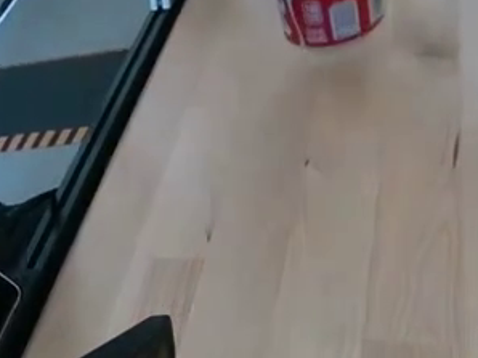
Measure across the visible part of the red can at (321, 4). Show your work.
Actual size ≈ 7.0 cm
Endpoints: (278, 4), (382, 4)
Size in pixels = 382 - 278 = 104 px
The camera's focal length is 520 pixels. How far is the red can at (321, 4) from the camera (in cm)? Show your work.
Distance from the camera = focal length × actual size / size in pixels = 520 × 7.0 / 104 = 35.0 cm
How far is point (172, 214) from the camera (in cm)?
32.7
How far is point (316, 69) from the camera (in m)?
0.374
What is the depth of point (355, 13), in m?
0.343
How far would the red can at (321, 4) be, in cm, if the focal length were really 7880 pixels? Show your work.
Distance from the camera = focal length × actual size / size in pixels = 7880 × 7.0 / 104 = 530.4 cm
